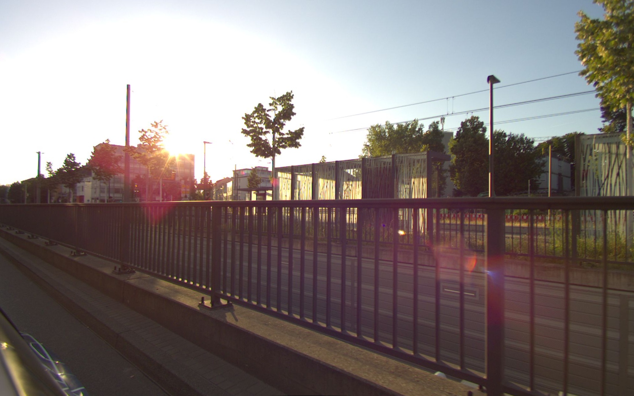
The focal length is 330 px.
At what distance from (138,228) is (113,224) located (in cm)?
98

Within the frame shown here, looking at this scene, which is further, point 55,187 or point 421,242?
point 55,187

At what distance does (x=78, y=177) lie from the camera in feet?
107

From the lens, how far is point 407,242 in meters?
7.48

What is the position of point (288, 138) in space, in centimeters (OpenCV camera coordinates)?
(-90, -219, 1265)

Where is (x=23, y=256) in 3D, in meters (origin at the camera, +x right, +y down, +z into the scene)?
(-7.37, 1.49, 8.42)

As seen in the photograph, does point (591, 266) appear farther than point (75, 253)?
No

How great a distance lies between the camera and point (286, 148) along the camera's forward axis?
12525mm

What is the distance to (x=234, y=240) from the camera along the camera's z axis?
11.5 metres

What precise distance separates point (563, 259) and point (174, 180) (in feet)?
79.6

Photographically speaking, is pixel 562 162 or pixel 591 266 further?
pixel 562 162

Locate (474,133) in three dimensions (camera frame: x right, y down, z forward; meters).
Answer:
(30.60, -11.66, 62.32)

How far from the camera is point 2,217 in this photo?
14.5 meters

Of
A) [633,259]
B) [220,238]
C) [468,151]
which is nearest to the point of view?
[633,259]

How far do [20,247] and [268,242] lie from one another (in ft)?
23.7

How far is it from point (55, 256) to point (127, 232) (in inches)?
138

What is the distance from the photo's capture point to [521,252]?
6.59 m

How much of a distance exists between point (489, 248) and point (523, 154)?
53.2 meters

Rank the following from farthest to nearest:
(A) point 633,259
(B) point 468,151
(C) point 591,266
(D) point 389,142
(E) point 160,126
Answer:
1. (D) point 389,142
2. (B) point 468,151
3. (E) point 160,126
4. (A) point 633,259
5. (C) point 591,266

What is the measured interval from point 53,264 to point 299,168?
8.97m

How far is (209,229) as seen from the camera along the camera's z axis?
13.2 m

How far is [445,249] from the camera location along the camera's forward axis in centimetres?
731

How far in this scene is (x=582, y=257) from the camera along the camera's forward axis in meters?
6.38
